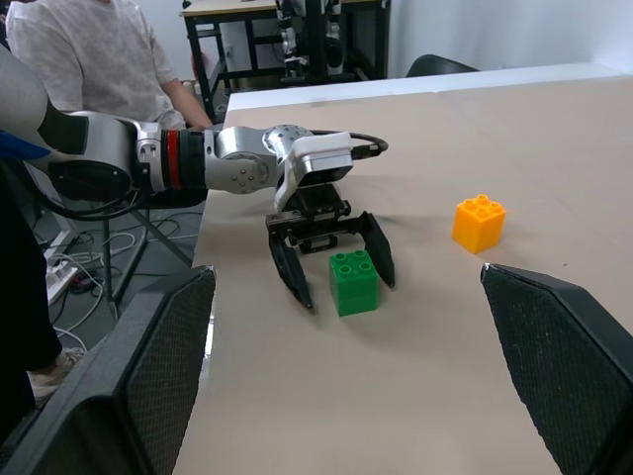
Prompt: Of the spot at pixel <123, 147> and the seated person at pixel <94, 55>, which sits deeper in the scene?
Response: That's the seated person at pixel <94, 55>.

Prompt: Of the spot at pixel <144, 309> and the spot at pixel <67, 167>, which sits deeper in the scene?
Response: That's the spot at pixel <67, 167>.

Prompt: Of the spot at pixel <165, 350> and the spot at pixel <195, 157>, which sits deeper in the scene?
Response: That's the spot at pixel <195, 157>.

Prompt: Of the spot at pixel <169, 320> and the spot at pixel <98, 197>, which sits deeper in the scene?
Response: That's the spot at pixel <98, 197>.

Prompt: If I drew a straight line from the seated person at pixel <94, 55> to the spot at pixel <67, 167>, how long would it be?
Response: 802 millimeters

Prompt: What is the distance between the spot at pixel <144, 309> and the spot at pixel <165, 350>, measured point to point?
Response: It comes to 9 millimeters.

